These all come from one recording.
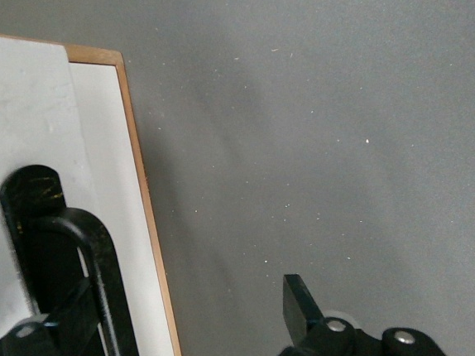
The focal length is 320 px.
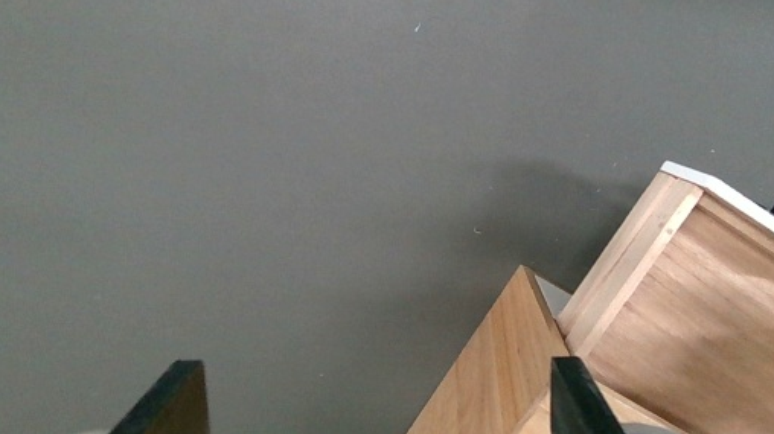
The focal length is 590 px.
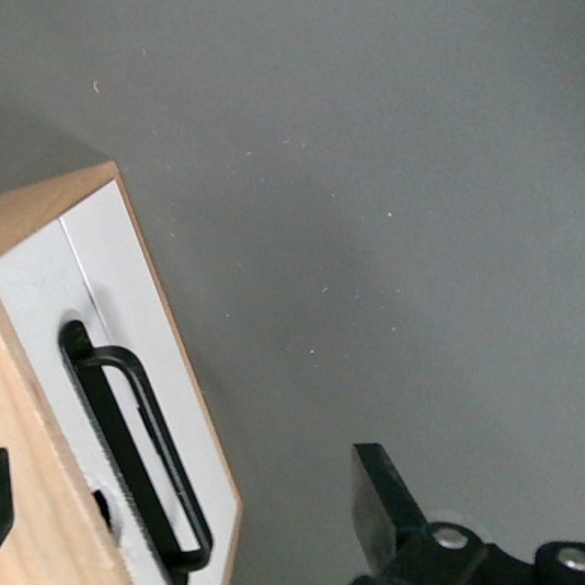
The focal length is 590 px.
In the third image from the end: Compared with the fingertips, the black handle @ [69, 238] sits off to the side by 51 millimeters left.
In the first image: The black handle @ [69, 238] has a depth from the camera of 138 millimeters.
